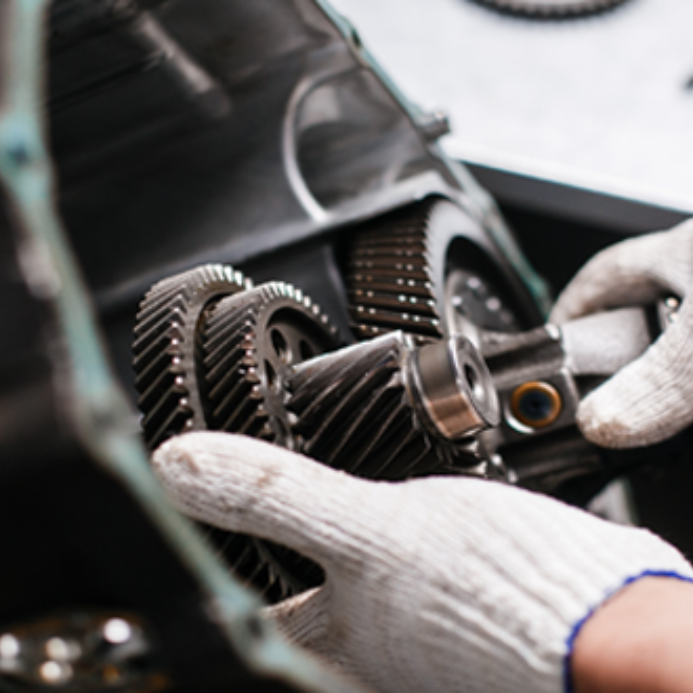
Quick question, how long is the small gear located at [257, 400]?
0.12 meters
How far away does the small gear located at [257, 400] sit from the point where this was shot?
0.39 meters
